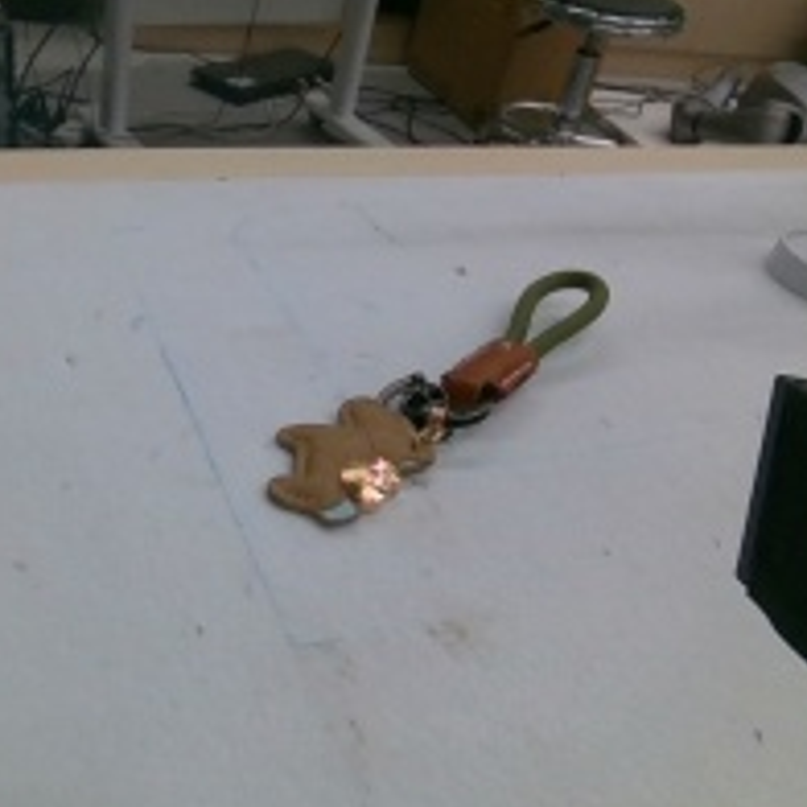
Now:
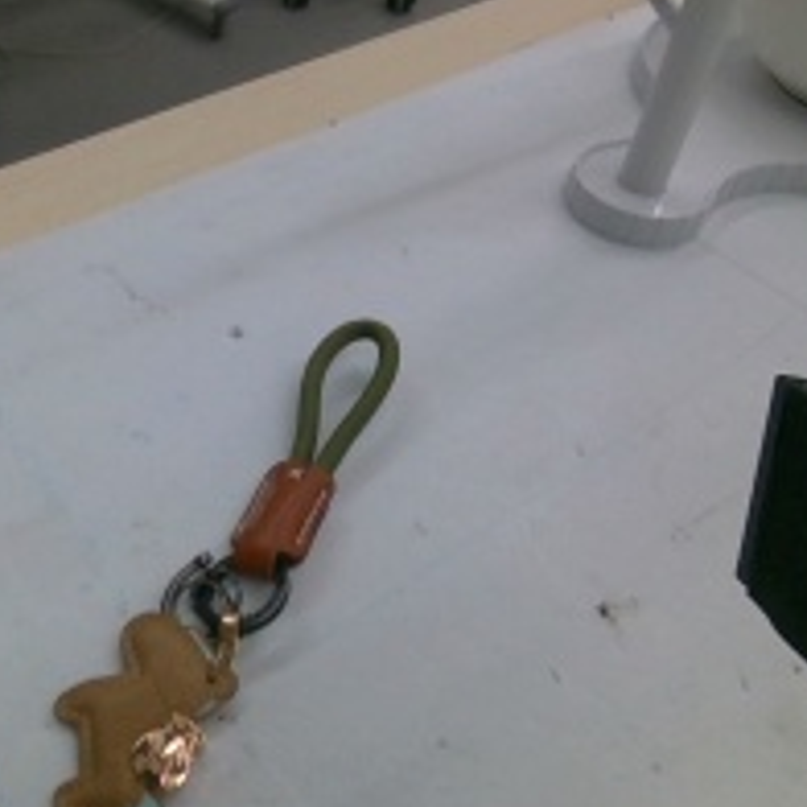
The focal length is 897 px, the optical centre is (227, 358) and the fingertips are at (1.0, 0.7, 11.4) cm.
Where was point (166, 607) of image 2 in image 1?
[382, 398]
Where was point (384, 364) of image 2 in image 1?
[593, 303]
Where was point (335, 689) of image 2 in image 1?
[516, 492]
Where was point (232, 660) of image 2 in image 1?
[434, 441]
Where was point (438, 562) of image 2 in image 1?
[619, 444]
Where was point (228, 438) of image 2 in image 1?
[444, 326]
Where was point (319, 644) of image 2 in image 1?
[506, 463]
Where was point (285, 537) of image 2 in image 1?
[492, 378]
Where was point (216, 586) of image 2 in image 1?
[425, 400]
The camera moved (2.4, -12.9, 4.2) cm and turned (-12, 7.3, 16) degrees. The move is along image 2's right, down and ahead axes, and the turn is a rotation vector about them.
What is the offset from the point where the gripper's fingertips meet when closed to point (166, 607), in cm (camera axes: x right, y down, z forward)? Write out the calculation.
Same point in image 1: (382, 398)
Lens distortion: small
Without the rotation = (382, 398) rotated by (12, -7.3, -16) degrees = (248, 183)
Disparity in y = 183 - 607 = -424 px
Pixels from centre = 183 - 358 = -175 px
Depth = (focal length × move down - pixels from centre × move ahead) / disparity = (897 × (-12.9) - (-175) × 4.2) / (-424) = (-11571.3 - (-735)) / (-424) = -10836.3 / (-424) = 25.6 cm
Right of the camera = (x - centre x) × depth / focal length = (166 - 227) × 25.6 / 897 = -1.7 cm
Down from the camera = (y - centre y) × depth / focal length = (607 - 358) × 25.6 / 897 = 7.1 cm
From the fingertips = (right, down, depth) - fingertips = (-1.7, 7.1, 25.6) - (1.0, 0.7, 11.4) = (-2.7, 6.4, 14.2) cm
If I closed now, would that point be between the fingertips? no
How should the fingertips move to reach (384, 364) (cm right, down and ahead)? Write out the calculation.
Same point in image 1: (593, 303)
Lens distortion: small
Without the rotation = (593, 303) rotated by (12, -7.3, -16) degrees = (425, 32)
Disparity in y = 32 - 364 = -332 px
Pixels from centre = 32 - 358 = -326 px
Depth = (focal length × move down - pixels from centre × move ahead) / disparity = (897 × (-12.9) - (-326) × 4.2) / (-332) = (-11571.3 - (-1369.2)) / (-332) = -10202.1 / (-332) = 30.7 cm
Right of the camera = (x - centre x) × depth / focal length = (384 - 227) × 30.7 / 897 = 5.4 cm
Down from the camera = (y - centre y) × depth / focal length = (364 - 358) × 30.7 / 897 = 0.2 cm
From the fingertips = (right, down, depth) - fingertips = (5.4, 0.2, 30.7) - (1.0, 0.7, 11.4) = (4.4, -0.5, 19.3) cm
If I closed now, would that point be between the fingertips? no
